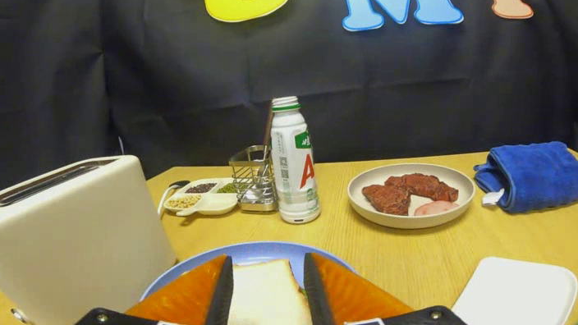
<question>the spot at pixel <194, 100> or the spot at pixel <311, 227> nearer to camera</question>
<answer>the spot at pixel <311, 227></answer>
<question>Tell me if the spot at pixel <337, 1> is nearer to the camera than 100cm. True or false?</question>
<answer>true</answer>
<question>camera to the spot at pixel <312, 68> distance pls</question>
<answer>~63.4cm</answer>
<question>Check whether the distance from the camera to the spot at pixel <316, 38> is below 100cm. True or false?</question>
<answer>true</answer>
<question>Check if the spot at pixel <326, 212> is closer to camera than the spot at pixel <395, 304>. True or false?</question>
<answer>false</answer>
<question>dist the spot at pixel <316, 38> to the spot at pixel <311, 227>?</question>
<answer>~52.6cm</answer>
